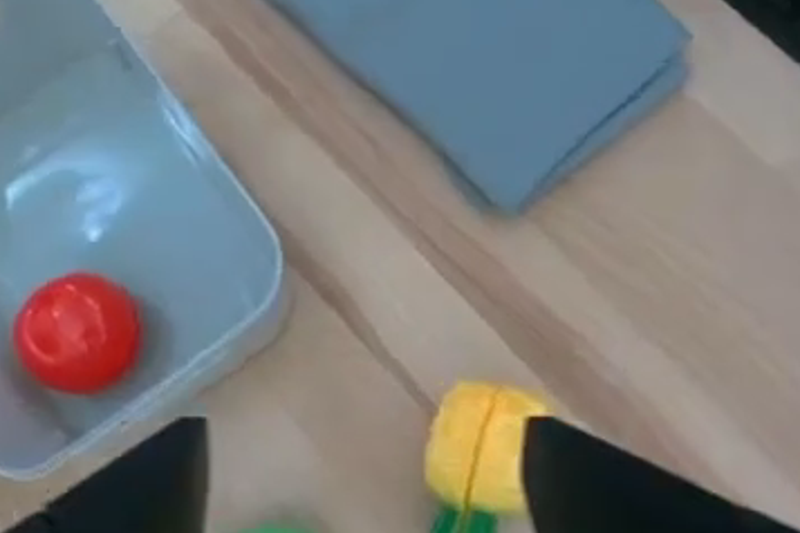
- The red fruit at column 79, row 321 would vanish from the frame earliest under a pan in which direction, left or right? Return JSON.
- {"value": "right"}
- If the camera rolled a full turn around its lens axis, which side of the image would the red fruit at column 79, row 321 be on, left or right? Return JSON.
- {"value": "left"}
